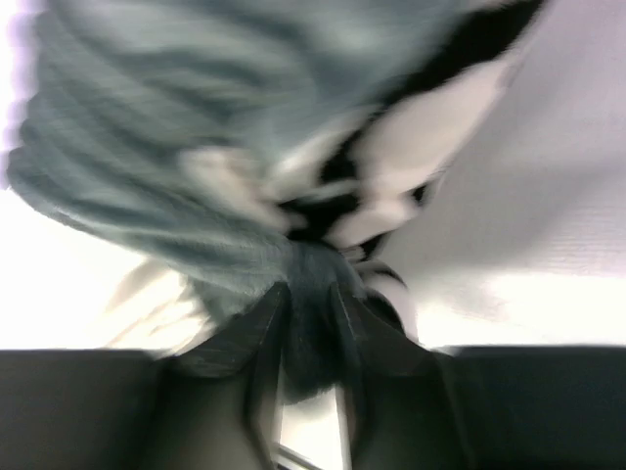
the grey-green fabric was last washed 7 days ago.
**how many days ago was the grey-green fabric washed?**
it was last washed 7 days ago.

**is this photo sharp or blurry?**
it's quite blurry, and parts of the background are washed out.

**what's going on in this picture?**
a dark gripper is up against some bunched-up grey-green fabric, with black and white material next to it, over a pale surface.

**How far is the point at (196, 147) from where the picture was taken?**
The distance from the camera to the point at (196, 147) is 20.3 cm.

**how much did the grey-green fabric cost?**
can't tell from a photo

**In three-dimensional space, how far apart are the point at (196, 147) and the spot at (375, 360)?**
distance from the point at (196, 147) to the spot at (375, 360) is roughly 16.6 cm

